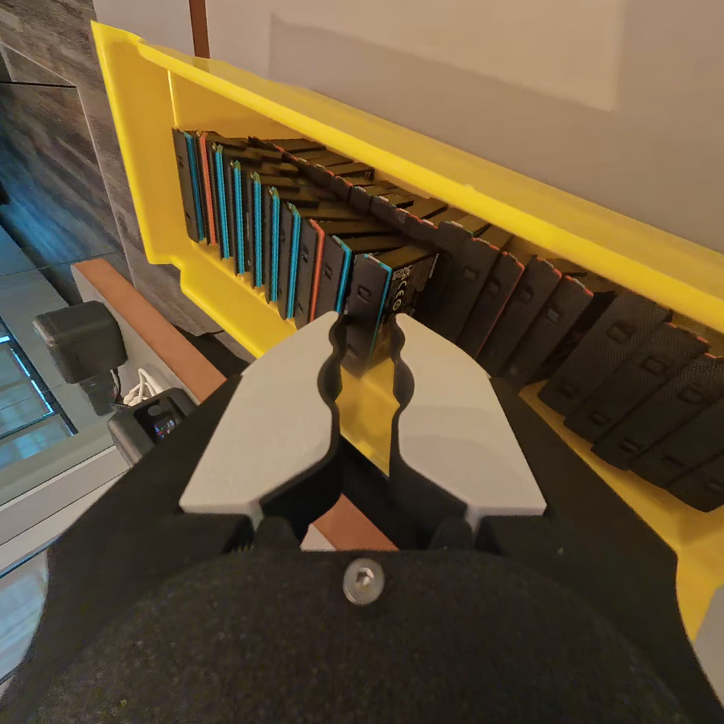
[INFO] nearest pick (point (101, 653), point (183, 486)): point (101, 653)
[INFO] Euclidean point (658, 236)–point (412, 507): 4.8 inches
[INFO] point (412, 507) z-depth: 2.9 inches
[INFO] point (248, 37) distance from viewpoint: 8.2 inches
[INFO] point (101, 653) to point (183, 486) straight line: 1.0 inches
